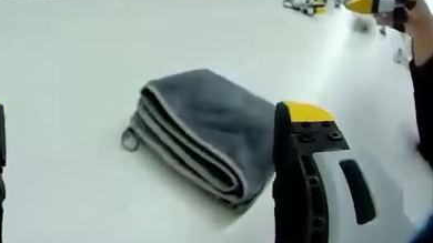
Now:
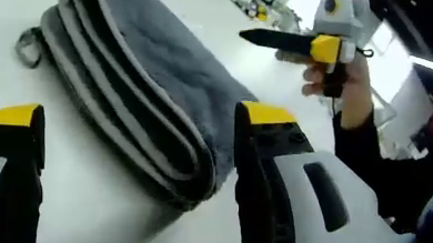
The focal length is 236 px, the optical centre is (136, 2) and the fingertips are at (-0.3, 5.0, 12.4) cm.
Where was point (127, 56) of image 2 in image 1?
[184, 130]
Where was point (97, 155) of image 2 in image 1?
[184, 189]
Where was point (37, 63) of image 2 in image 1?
[136, 148]
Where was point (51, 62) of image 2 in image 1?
[144, 145]
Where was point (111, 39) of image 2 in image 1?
[173, 123]
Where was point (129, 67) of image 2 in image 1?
[187, 136]
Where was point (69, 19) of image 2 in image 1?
[146, 117]
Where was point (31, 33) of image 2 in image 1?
[128, 131]
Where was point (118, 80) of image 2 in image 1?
[183, 145]
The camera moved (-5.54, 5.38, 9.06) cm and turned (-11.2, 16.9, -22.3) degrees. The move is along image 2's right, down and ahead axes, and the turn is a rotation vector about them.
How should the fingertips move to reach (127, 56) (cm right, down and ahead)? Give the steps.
Same point in image 1: (184, 130)
Lens distortion: large, but it has little effect on this depth
With the camera's turn undone = (184, 130) rotated by (11.2, -16.9, 22.3) degrees = (74, 72)
Disparity in x = 74 - 127 = -53 px
Pixels from centre = 74 - 136 = -62 px
Depth = (focal length · move right - pixels from centre · move ahead) / disparity = (236 · (-5.54) - (-62) · 9.06) / (-53) = (-1307.44 - (-561.72)) / (-53) = -745.72 / (-53) = 14.1 cm
Right of the camera = (x - centre x) · depth / focal length = (127 - 136) · 14.1 / 236 = -0.5 cm
Down from the camera = (y - centre y) · depth / focal length = (56 - 2) · 14.1 / 236 = 3.2 cm
From the fingertips = (right, down, depth) - fingertips = (-0.5, 3.2, 14.1) - (-0.3, 5.0, 12.4) = (-0.2, -1.8, 1.7) cm
Between the fingers? no
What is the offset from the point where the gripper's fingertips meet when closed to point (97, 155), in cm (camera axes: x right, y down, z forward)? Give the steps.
Same point in image 1: (184, 189)
Lens distortion: large, but it has little effect on this depth
With the camera's turn undone = (184, 189) rotated by (11.2, -16.9, 22.3) degrees = (55, 118)
Disparity in x = 55 - 97 = -42 px
Pixels from centre = 55 - 136 = -81 px
Depth = (focal length · move right - pixels from centre · move ahead) / disparity = (236 · (-5.54) - (-81) · 9.06) / (-42) = (-1307.44 - (-733.86)) / (-42) = -573.58 / (-42) = 13.7 cm
Right of the camera ≈ -2.7 cm
Down from the camera ≈ 10.7 cm
From the fingertips = (right, down, depth) - fingertips = (-2.7, 10.7, 13.7) - (-0.3, 5.0, 12.4) = (-2.4, 5.7, 1.3) cm
Between the fingers? no
